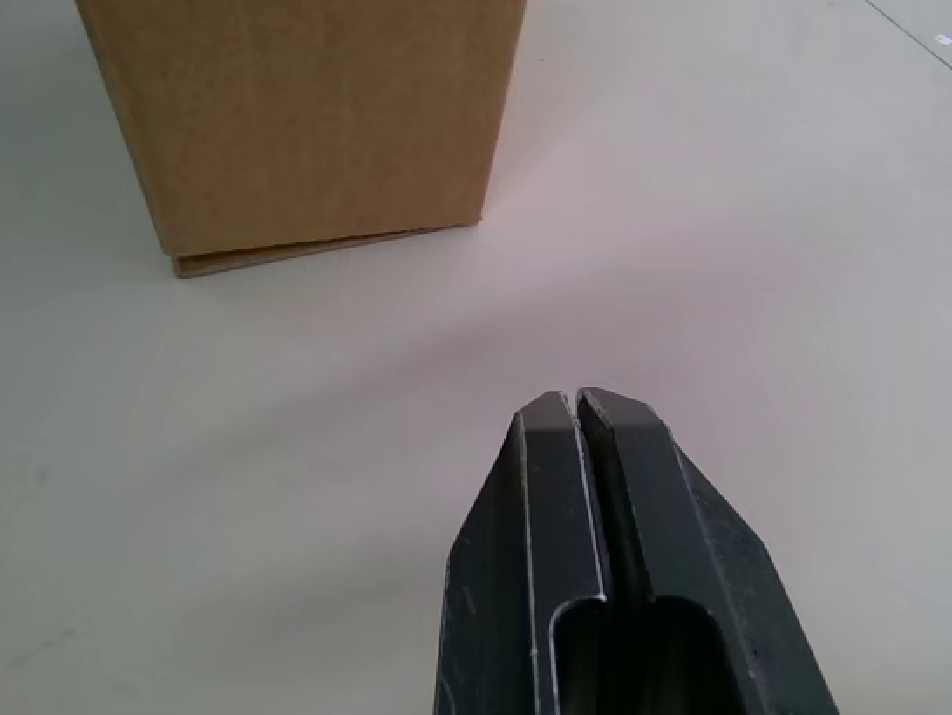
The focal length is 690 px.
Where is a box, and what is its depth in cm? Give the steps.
Position in the image: (306, 112)
Edges: (121, 123), (499, 123)
Size in the image = 499 - 121 = 378 px
Physical size: about 6.6 cm
Depth = focal length * physical size / size in the image = 690 * 6.6 / 378 = 12.0 cm
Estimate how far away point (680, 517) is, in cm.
6.6
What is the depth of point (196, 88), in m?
0.108
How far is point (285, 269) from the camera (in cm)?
14.9
